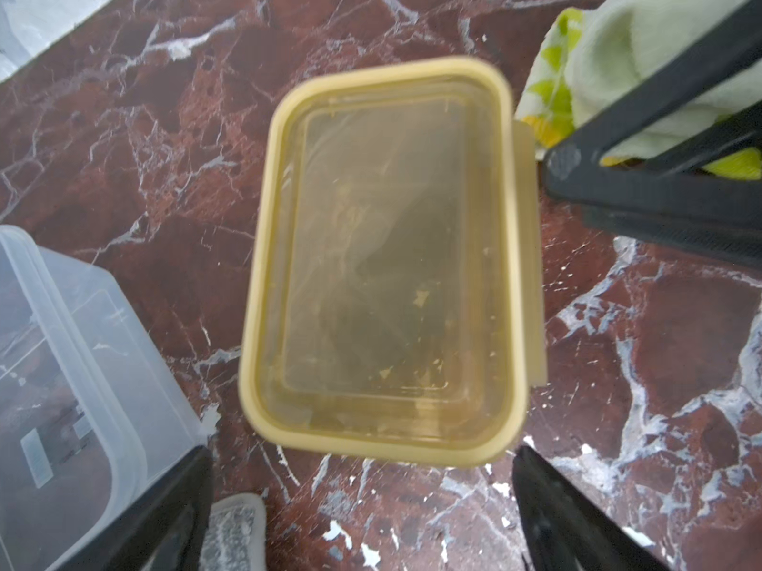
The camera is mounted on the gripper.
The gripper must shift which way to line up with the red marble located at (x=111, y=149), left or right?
left
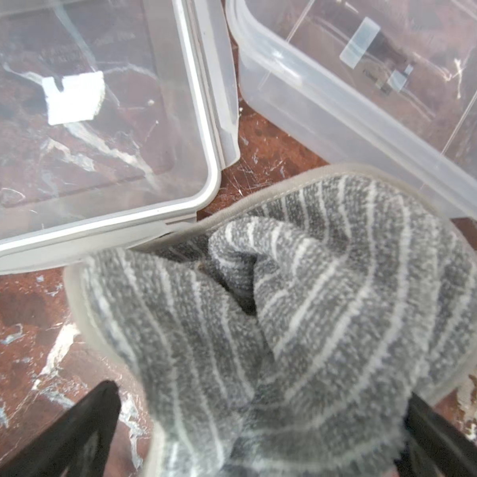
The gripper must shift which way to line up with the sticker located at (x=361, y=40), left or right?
right
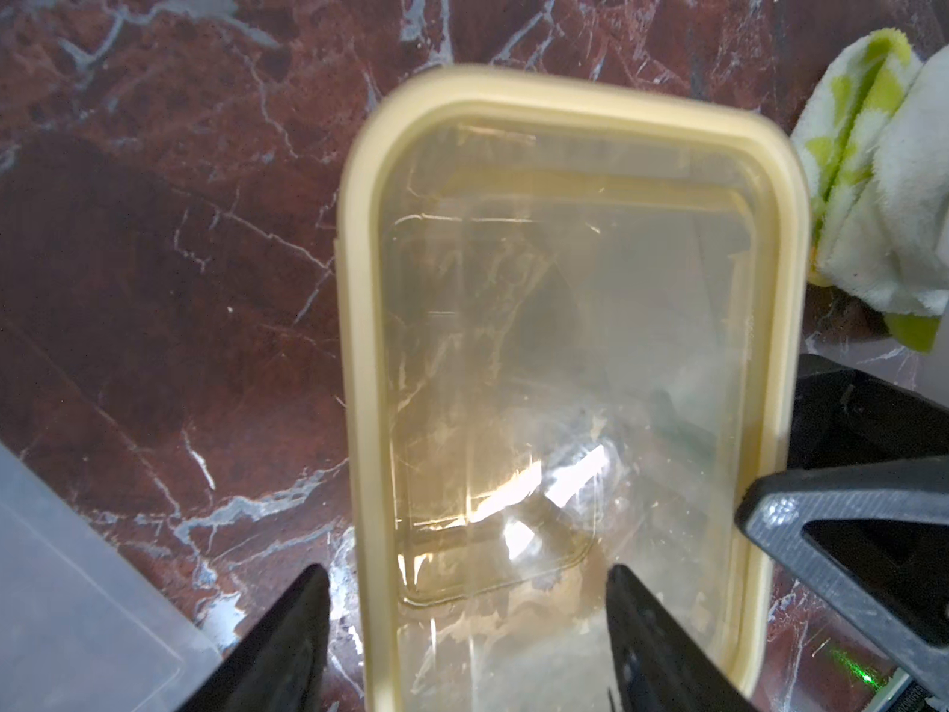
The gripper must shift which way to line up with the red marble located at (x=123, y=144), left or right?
left
